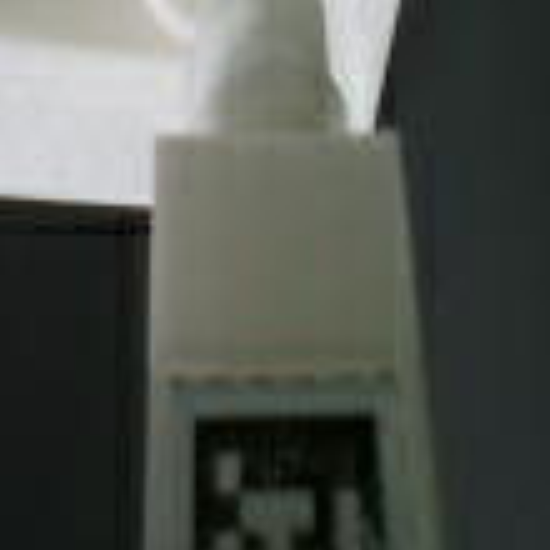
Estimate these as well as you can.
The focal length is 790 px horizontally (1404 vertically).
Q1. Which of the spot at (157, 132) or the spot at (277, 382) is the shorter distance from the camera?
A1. The spot at (277, 382)

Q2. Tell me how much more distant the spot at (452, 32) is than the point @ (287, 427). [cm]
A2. 14.7 centimetres

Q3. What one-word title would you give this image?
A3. Marker

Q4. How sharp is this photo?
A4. It's quite blurry and looks low-resolution.

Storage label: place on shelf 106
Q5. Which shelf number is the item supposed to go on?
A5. Shelf 106

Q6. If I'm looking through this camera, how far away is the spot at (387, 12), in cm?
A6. 18.4 centimetres

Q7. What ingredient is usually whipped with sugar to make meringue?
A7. Egg whites

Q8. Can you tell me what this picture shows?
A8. A blurry close-up of a pale, rectangular block-like piece with a black-and-white square-patterned marker on its front, a rounded whitish shape above it, and dark areas on either side.

